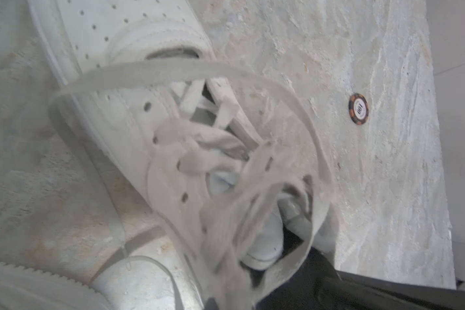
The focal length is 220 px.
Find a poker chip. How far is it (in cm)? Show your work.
Position in the image: (359, 108)
Endpoints: (355, 93), (361, 124)
Span in pixels = √((361 − 355)² + (124 − 93)²) = 32 px
Physical span ≈ 4.1 cm
Distance from the camera = focal length × physical span / span in pixels = 220 × 4.1 / 32 = 28.2 cm
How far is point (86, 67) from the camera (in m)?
0.120
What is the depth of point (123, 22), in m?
0.126
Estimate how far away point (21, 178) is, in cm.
13.6
